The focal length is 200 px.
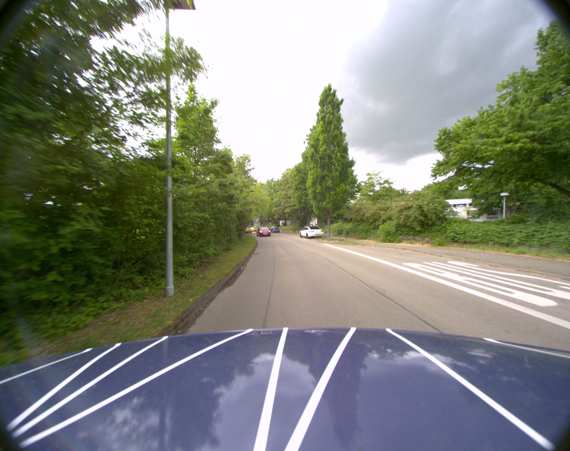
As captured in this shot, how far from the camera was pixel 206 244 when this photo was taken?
7409 millimetres

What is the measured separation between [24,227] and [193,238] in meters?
3.79

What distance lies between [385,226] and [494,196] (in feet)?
175

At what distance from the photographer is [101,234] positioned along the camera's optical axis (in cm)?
304

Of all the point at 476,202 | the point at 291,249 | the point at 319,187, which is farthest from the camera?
the point at 476,202

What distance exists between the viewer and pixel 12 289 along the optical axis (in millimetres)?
2433

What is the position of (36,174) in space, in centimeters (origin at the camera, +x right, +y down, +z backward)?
(-265, -57, -213)

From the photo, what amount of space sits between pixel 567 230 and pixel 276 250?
1347 cm

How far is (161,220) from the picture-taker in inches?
153

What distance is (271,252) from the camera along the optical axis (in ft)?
44.1

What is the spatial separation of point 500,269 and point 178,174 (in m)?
9.77

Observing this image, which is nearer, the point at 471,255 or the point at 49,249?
the point at 49,249

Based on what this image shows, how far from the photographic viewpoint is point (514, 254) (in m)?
8.54

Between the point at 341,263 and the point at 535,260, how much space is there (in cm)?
702

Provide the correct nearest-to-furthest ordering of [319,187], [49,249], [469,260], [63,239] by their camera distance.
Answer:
[49,249] < [63,239] < [469,260] < [319,187]

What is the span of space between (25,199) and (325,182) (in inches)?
645

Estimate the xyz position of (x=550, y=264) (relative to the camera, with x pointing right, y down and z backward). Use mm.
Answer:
(8971, 1237, -6788)

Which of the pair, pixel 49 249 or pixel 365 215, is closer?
pixel 49 249

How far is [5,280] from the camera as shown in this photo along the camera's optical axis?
7.05 ft

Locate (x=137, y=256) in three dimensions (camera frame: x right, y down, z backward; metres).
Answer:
(-3.57, 0.68, -4.79)

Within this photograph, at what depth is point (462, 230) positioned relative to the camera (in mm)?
11218

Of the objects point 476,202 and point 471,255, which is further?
point 476,202

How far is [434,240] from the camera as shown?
39.0ft
